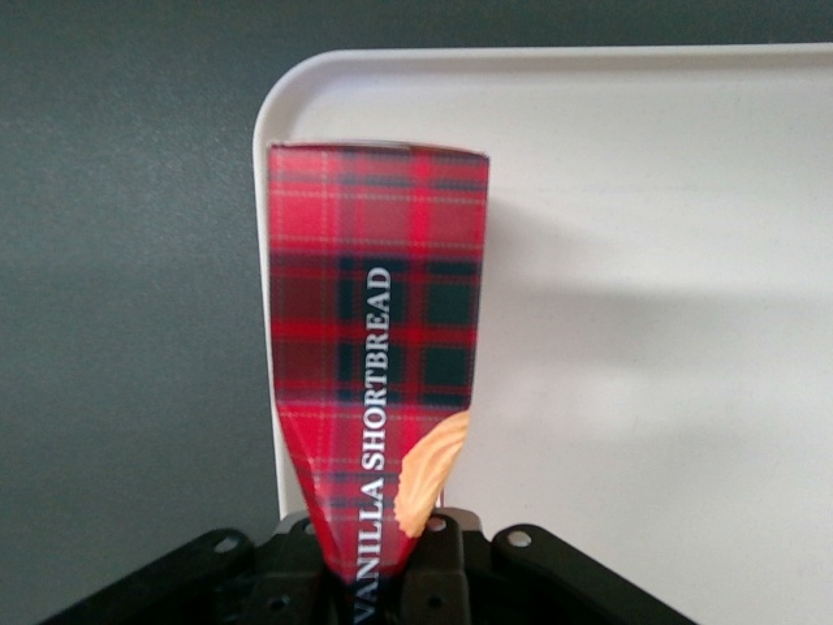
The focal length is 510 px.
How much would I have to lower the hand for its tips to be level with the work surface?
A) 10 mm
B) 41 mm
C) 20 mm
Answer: B
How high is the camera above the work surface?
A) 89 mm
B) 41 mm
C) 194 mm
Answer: C
